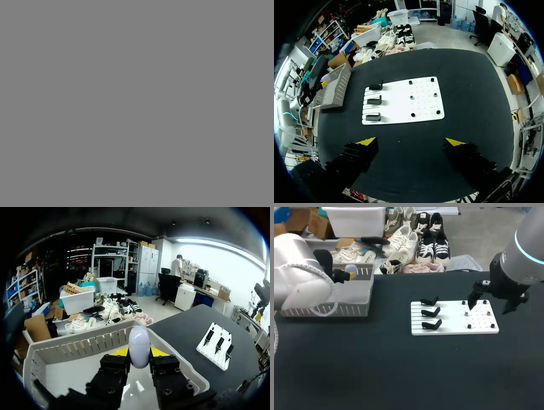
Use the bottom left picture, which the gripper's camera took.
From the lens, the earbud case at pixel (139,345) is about 9 cm away.
